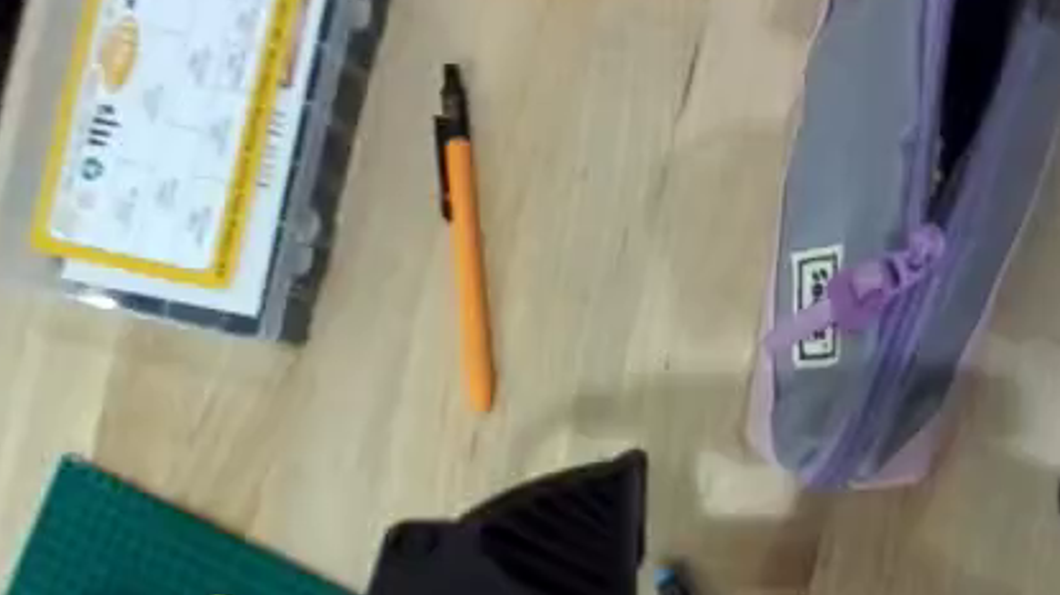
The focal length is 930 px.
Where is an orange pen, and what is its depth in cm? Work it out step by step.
Pixel: (458, 180)
Endpoints: (445, 67), (479, 411)
Size in the image = sqrt((479 - 445)**2 + (411 - 67)**2) = 346 px
Real size ~ 14.4 cm
Depth = focal length * real size / size in the image = 930 * 14.4 / 346 = 38.7 cm
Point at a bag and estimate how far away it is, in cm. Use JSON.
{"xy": [946, 47], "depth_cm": 27.2}
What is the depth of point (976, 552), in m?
0.350
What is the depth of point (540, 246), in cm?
38.5
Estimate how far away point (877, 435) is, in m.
0.297
